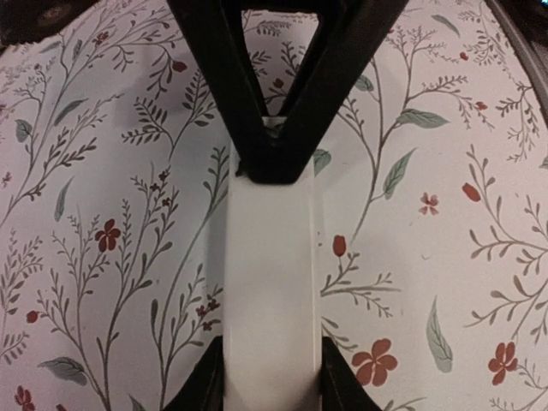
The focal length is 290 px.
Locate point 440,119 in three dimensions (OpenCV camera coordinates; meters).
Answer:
(0.087, -0.042, 0.130)

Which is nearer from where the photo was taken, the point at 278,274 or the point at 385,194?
the point at 278,274

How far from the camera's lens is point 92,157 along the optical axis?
133 mm

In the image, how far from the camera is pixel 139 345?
99 millimetres

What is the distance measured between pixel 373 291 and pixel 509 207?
0.084m

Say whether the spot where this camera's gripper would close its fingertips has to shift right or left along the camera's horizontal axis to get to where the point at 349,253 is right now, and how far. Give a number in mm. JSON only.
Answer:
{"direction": "right", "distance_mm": 30}

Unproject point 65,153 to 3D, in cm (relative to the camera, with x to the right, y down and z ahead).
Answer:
(-11.6, -2.7, 13.5)

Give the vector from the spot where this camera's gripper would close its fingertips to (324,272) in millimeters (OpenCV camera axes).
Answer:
(20, -25, 13)

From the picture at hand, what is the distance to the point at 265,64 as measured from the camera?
14.7 cm

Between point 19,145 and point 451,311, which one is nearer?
point 451,311

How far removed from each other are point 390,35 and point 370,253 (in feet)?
0.458

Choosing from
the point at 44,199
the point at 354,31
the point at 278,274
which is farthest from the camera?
the point at 44,199

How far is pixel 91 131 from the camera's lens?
13.9 cm

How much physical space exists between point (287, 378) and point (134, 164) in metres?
0.112

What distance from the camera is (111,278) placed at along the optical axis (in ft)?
0.359

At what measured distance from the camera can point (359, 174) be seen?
121 millimetres

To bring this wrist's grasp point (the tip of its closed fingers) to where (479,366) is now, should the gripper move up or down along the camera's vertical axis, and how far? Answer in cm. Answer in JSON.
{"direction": "down", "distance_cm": 1.7}

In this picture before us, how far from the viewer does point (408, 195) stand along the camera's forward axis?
0.116 metres

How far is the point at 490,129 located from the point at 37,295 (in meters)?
0.252

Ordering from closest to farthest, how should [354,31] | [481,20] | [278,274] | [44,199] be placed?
1. [354,31]
2. [278,274]
3. [44,199]
4. [481,20]

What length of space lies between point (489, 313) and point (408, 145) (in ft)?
0.280

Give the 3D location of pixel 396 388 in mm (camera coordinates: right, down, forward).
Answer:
(47, 71, 88)

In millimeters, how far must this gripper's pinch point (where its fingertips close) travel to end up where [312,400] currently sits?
27

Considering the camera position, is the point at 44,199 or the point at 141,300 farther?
the point at 44,199

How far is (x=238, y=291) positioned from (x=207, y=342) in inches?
1.39

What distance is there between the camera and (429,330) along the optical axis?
9.5cm

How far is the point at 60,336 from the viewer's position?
0.100m
